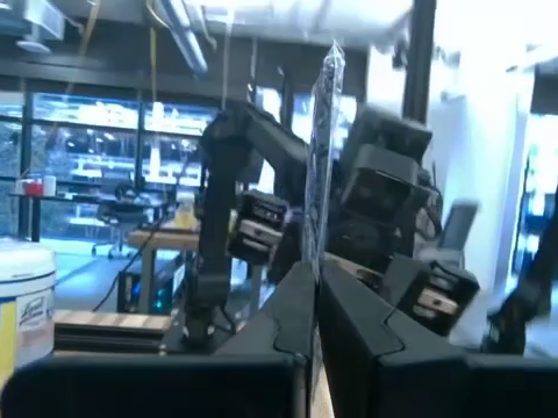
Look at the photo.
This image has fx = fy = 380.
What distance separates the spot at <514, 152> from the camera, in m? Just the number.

4.16

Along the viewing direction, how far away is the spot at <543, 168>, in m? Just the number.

4.20

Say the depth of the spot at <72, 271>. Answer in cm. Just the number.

393

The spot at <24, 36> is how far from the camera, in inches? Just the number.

161

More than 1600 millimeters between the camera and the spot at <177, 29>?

Yes

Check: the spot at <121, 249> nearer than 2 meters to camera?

No

